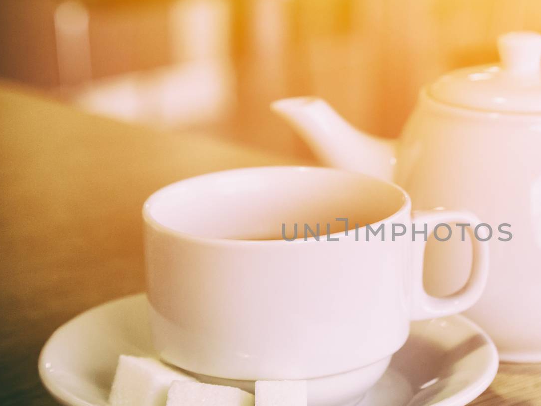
3D dist the teapot lid near (x=522, y=81) to the white cup near (x=289, y=279) (centimetres) = 14
the white ceramic teapot near (x=539, y=192) / point (x=422, y=336) distance (centimetres) = 7
distance point (x=528, y=347) to point (x=132, y=375) (centimetres) = 16
further back: the white cup near (x=289, y=279) or the teapot lid near (x=522, y=81) = teapot lid
the white ceramic teapot near (x=539, y=192) observed depth (centimetres) = 51
